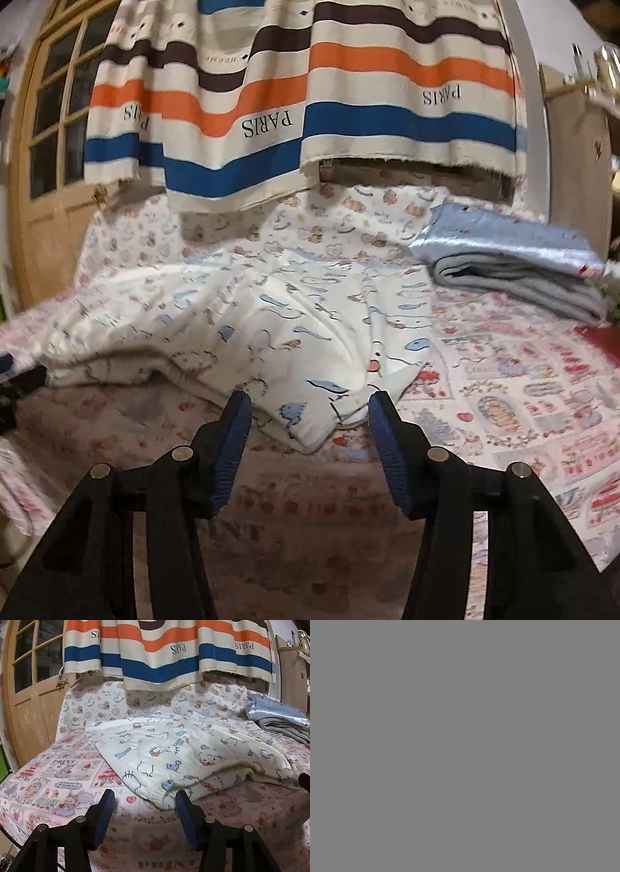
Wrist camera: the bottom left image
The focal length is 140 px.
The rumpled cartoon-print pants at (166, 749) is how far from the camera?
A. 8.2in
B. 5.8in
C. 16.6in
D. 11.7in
A.
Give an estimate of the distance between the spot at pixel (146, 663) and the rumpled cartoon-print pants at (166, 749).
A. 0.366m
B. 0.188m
A.
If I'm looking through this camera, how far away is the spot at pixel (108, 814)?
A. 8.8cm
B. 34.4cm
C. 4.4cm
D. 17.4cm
A.
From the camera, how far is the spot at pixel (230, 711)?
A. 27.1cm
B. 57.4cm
B.
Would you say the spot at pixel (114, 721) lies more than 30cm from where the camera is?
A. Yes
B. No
A.
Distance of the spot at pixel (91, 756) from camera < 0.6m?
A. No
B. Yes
B.
